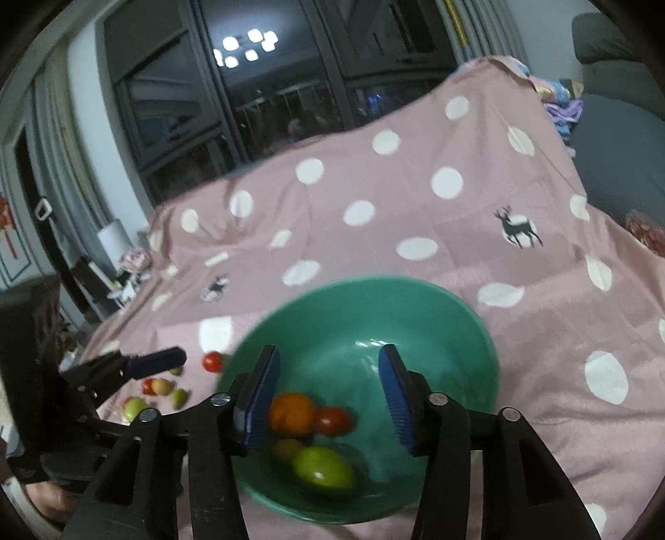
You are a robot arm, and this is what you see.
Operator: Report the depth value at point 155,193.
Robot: 123.2 centimeters
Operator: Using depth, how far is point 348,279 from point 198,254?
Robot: 60.1 centimeters
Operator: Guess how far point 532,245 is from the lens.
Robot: 32.6 centimeters
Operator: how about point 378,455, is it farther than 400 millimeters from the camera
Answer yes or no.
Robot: No
